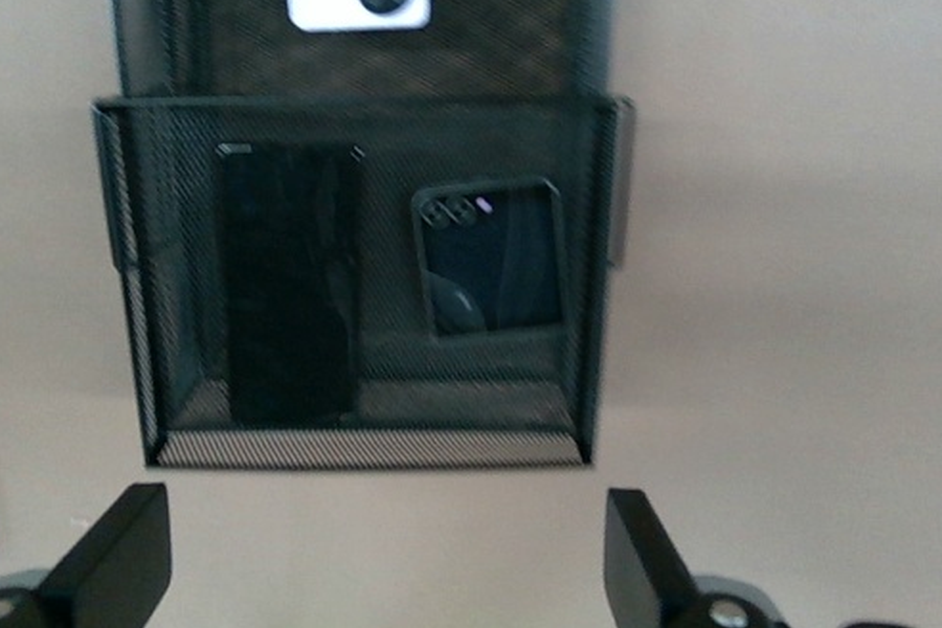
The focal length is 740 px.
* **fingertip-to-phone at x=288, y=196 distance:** 24 centimeters.
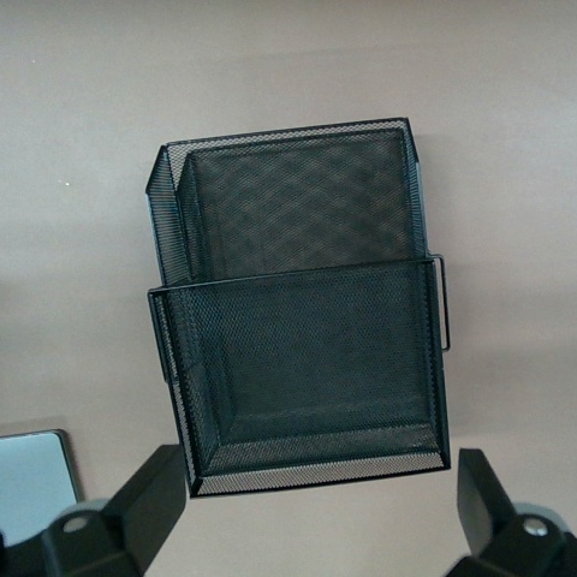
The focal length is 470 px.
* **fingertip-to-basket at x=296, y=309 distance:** 40 centimeters.
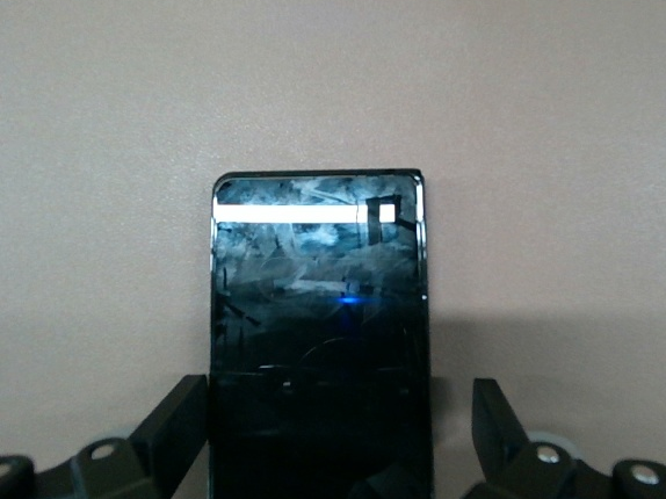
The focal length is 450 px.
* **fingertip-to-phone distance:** 2 centimeters.
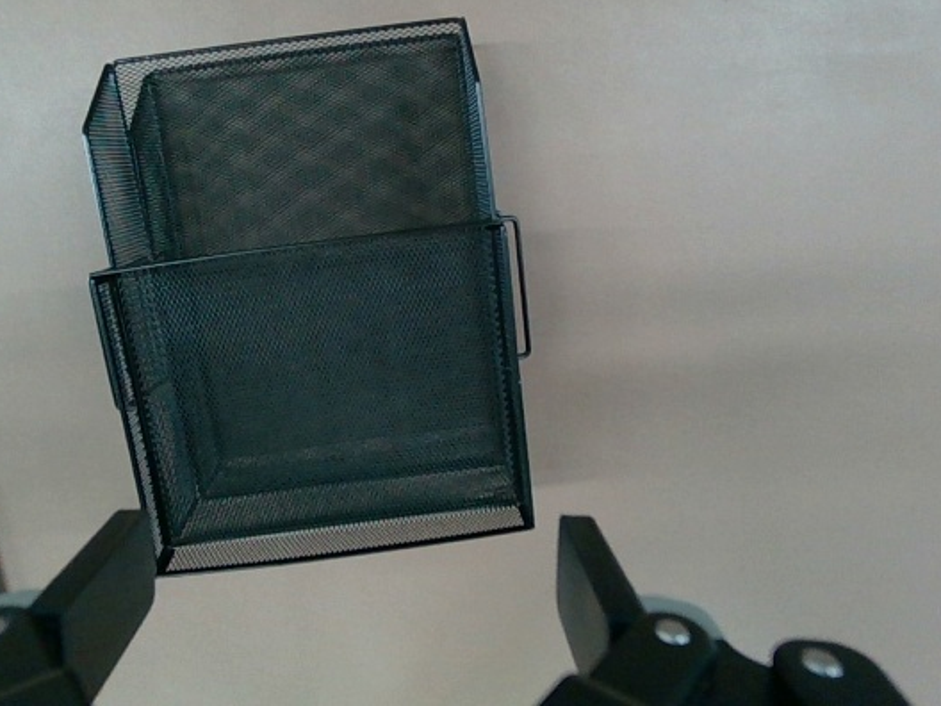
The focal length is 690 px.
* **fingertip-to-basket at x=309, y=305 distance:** 40 centimeters.
